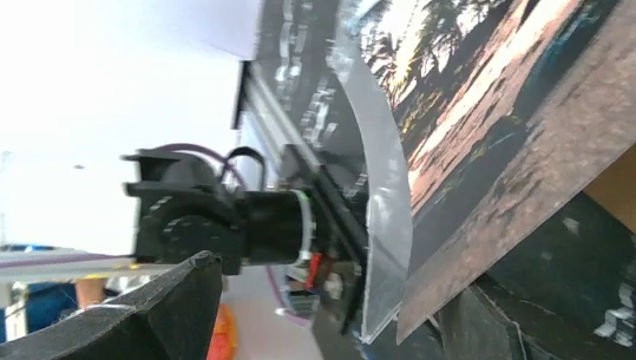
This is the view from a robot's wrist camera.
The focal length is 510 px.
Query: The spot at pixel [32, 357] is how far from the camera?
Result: ~0.073 m
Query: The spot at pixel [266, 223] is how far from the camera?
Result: ~0.398 m
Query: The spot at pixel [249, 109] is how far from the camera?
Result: ~0.664 m
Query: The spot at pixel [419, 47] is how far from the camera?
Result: ~0.290 m
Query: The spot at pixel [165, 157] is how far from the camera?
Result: ~0.395 m
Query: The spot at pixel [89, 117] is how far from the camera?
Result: ~0.640 m
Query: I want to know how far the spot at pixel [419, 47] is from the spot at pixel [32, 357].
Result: ~0.258 m
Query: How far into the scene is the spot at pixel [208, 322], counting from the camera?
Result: ~0.138 m
